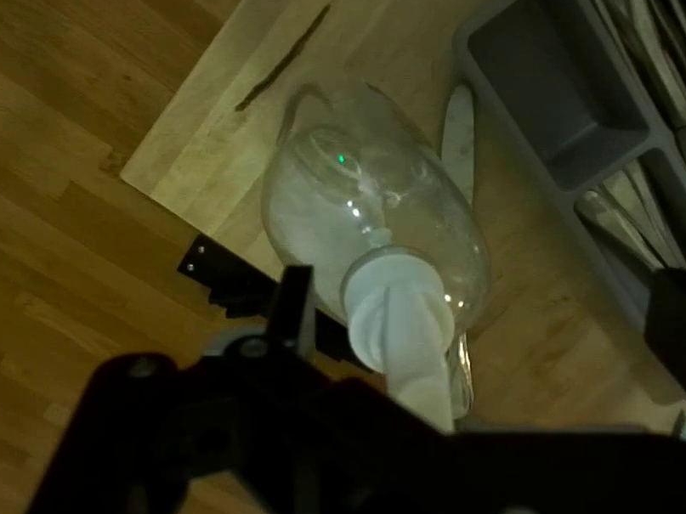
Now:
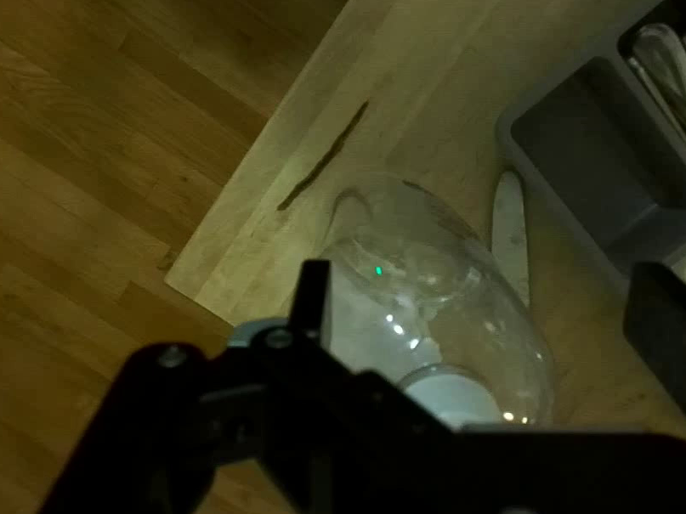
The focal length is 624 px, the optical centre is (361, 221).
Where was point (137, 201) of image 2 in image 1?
[76, 98]
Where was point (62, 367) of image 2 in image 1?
[0, 265]
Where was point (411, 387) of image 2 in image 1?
[365, 266]
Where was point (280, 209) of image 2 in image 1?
[237, 109]
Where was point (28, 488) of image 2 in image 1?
out of view
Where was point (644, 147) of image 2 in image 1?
[590, 67]
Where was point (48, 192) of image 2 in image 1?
out of view
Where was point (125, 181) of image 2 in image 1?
[63, 76]
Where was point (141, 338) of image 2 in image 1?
[83, 239]
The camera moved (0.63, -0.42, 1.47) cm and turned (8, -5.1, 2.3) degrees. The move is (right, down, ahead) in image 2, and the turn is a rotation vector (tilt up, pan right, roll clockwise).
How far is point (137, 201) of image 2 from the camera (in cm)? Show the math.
Match in image 1: (76, 98)
Lens distortion: small
With the camera's turn undone = (76, 98) rotated by (-8, 5.1, -2.3) degrees = (142, 199)
Shift in x = 142 - 137 = 5 px, too small to triangulate
Depth: about 131.1 cm
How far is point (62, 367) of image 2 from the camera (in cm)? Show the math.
Match in image 1: (0, 265)
Lens distortion: small
With the camera's turn undone = (0, 265) rotated by (-8, 5.1, -2.3) degrees = (68, 363)
Shift in x = 68 - 62 = 6 px, too small to triangulate
Depth: about 140.9 cm
